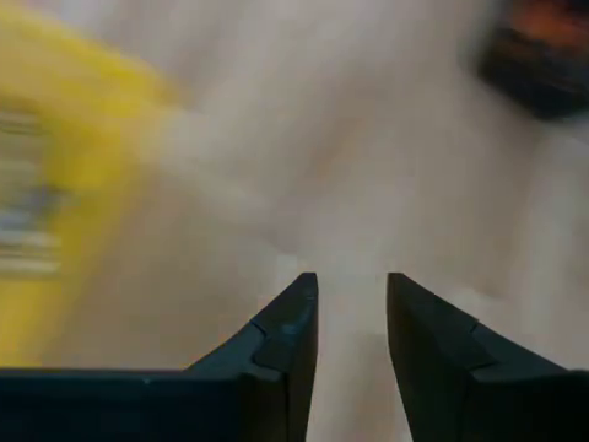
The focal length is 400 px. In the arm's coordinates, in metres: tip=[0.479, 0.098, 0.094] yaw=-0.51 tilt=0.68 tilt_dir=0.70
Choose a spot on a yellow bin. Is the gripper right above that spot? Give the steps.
Yellow bin: at (10, 63)
Spot straight below the gripper: (286, 314)
Error right in the image ~ -0.125 m
Error up in the image ~ 0.097 m
Image right, in the arm's axes = (cos(yaw), sin(yaw)) = (cos(-0.51), sin(-0.51)) = (0.873, -0.488)
Image up, in the arm's axes = (-sin(yaw), cos(yaw)) = (0.488, 0.873)
Move = error right * image right + error up * image up = -0.125 * (0.873, -0.488) + 0.097 * (0.488, 0.873) = (-0.062, 0.146) m
New position = tip + move = (0.479, 0.098) + (-0.062, 0.146) = (0.417, 0.244) m
Distance to move = sqrt((-0.062)**2 + 0.146**2) = 0.159 m
Lined up (within 0.02 m)? 0.159 >= 0.02, so no
